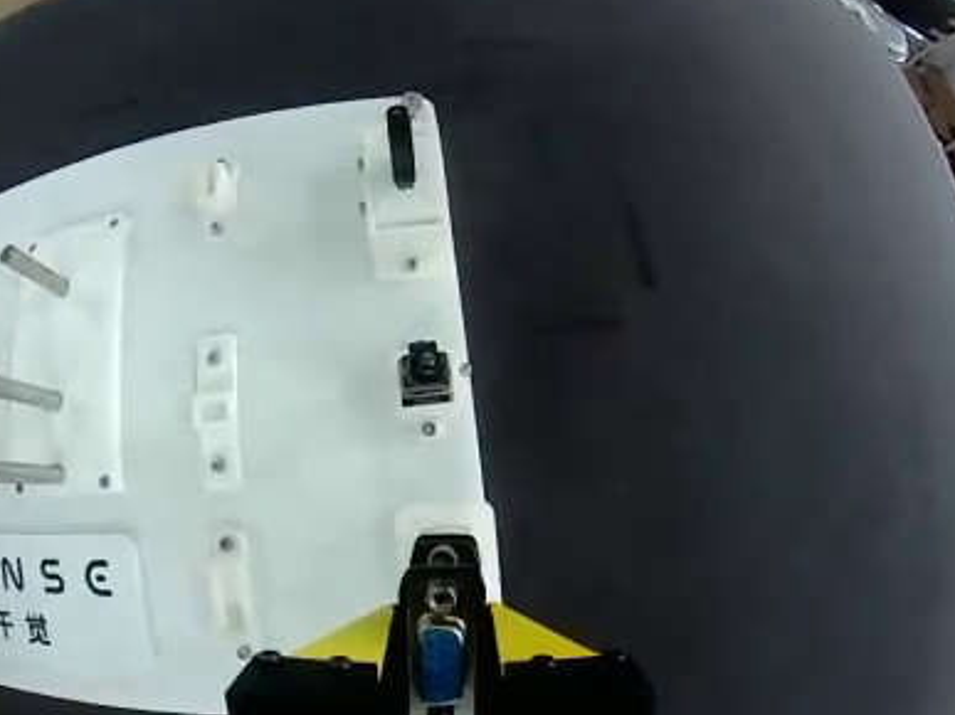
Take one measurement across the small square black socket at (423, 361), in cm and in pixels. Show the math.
Actual size ≈ 2.0 cm
Edge pixels: (422, 340), (427, 402)
Size in the image = sqrt((427 - 422)^2 + (402 - 340)^2) = 62 px
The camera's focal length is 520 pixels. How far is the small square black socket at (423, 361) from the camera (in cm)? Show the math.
Depth = focal length * actual size / size in the image = 520 * 2.0 / 62 = 16.8 cm
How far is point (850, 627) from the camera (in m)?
0.206
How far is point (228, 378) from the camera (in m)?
0.179
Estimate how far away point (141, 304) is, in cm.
17.9
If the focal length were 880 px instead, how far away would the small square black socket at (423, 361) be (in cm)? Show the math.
Depth = focal length * actual size / size in the image = 880 * 2.0 / 62 = 28.4 cm
